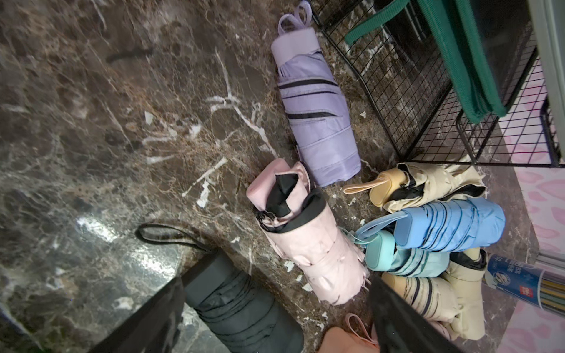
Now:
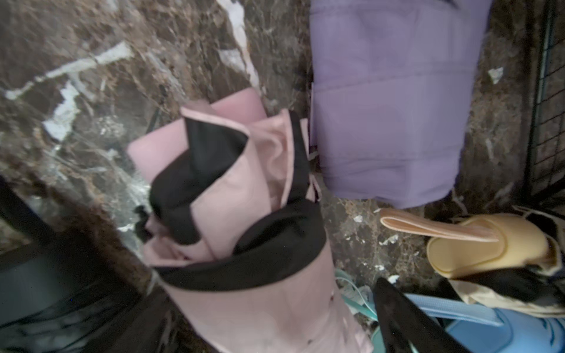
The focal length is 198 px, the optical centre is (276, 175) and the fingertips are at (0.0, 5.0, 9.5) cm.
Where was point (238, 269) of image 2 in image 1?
[305, 215]
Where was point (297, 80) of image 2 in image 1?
[289, 146]
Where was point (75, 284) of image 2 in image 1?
[231, 267]
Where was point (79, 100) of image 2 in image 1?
[209, 186]
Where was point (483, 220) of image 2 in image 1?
[381, 174]
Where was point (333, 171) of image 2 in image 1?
[316, 177]
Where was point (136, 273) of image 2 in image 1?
[242, 264]
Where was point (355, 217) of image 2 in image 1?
[332, 196]
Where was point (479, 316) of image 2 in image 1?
[399, 215]
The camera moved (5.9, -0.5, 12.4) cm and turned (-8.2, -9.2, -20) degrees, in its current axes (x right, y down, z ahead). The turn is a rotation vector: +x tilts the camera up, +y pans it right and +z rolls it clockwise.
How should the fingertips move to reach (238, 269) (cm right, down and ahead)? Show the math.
In image 1: (305, 215)
Lens distortion: small
Without the rotation = (305, 215) rotated by (8.2, 9.2, 20) degrees = (326, 200)
Parallax in x = 326 - 238 = 88 px
Pixels from centre = 326 - 276 = 50 px
Depth = (focal length * move right - pixels from centre * move ahead) / parallax = (198 * 5.9 - 50 * 12.4) / 88 = (1168.2 - 620) / 88 = 548.2 / 88 = 6.2 cm
Right of the camera ≈ -1.2 cm
Down from the camera ≈ 2.8 cm
Offset = (right, down, depth) - fingertips = (-1.2, 2.8, 6.2) - (0.0, 5.0, 9.5) = (-1.2, -2.2, -3.3) cm
Is that point where the fingertips would close? no
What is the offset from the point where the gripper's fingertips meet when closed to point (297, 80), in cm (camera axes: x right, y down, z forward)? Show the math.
In image 1: (289, 146)
Lens distortion: small
Without the rotation = (289, 146) rotated by (8.2, 9.2, 20) degrees = (337, 128)
Parallax in y = 128 - 80 = 48 px
Pixels from centre = 128 - 175 = -47 px
Depth = (focal length * move down - pixels from centre * move ahead) / parallax = (198 * (-0.5) - (-47) * 12.4) / 48 = (-99 - (-582.8)) / 48 = 483.8 / 48 = 10.1 cm
Right of the camera ≈ 1.1 cm
Down from the camera ≈ -4.6 cm
Offset = (right, down, depth) - fingertips = (1.1, -4.6, 10.1) - (0.0, 5.0, 9.5) = (1.1, -9.6, 0.6) cm
Is that point where the fingertips would close? no
